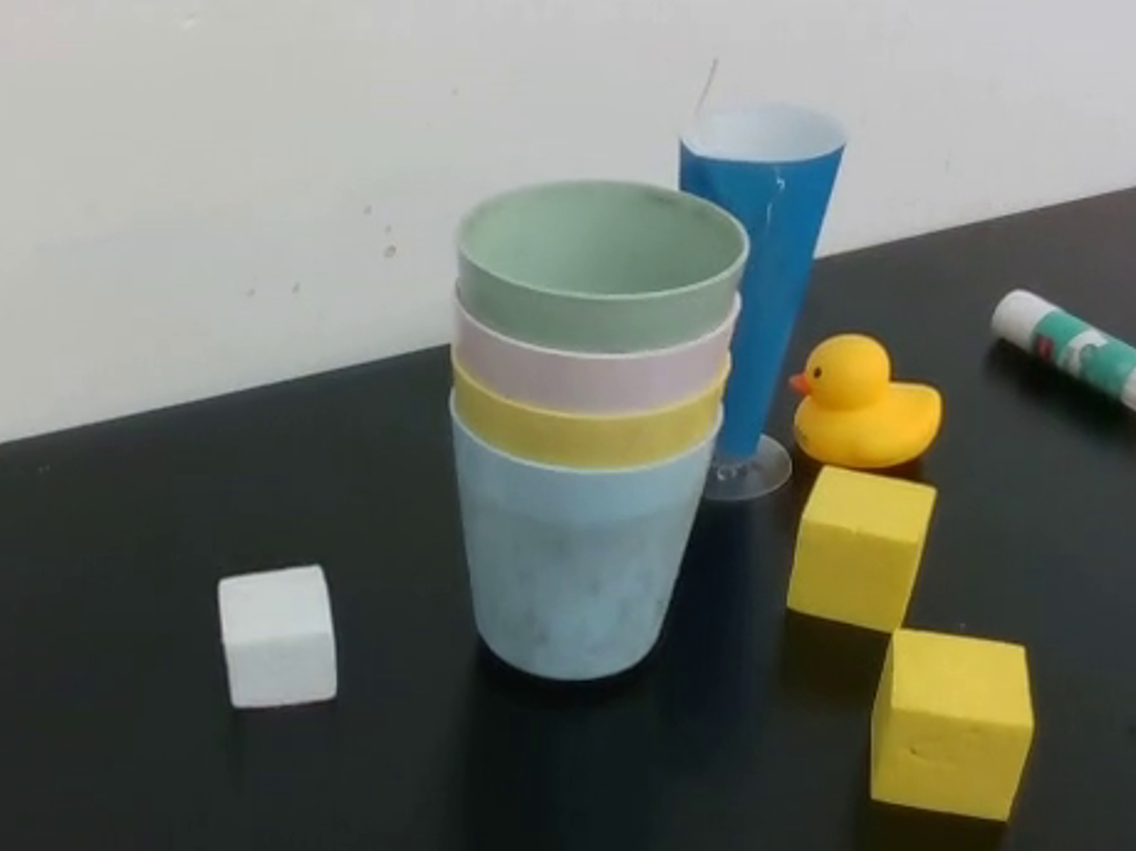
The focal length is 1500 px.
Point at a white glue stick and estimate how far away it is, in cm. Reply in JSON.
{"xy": [1040, 327], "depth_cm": 63.9}
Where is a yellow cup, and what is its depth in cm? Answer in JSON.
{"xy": [538, 434], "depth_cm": 42.4}
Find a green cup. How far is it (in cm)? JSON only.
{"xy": [572, 265], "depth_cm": 44.7}
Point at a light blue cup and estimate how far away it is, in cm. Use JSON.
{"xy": [572, 550], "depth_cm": 44.7}
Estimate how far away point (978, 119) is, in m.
0.732
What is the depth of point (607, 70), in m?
0.634
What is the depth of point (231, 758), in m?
0.460
